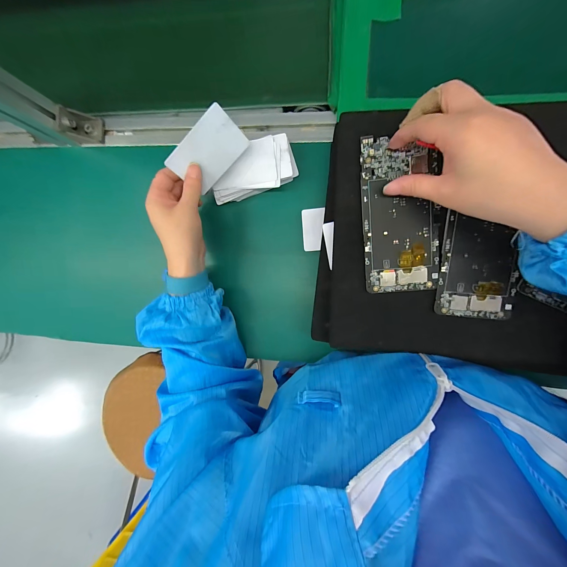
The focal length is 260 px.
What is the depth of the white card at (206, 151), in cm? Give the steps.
Opposite edges: (231, 119), (181, 178)
Real size: about 8.9 cm
Size in the image = sqrt((231 - 181)^2 + (178 - 119)^2) = 77 px
Depth = focal length * real size / size in the image = 260 * 8.9 / 77 = 30.1 cm
